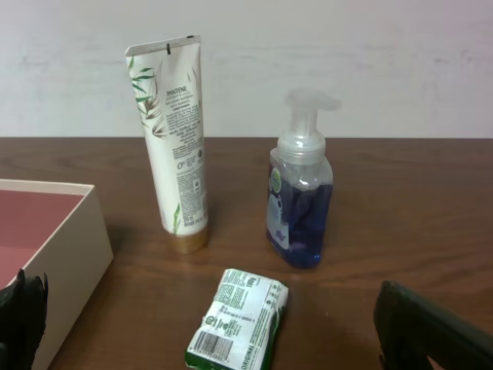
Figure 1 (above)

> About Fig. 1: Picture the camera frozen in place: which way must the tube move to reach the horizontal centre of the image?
right
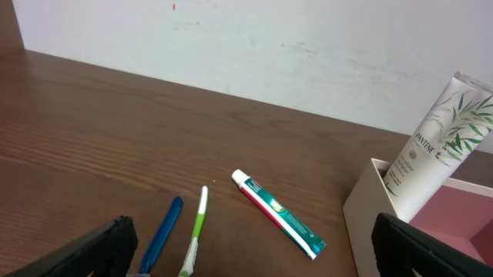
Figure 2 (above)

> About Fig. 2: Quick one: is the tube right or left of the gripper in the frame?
right
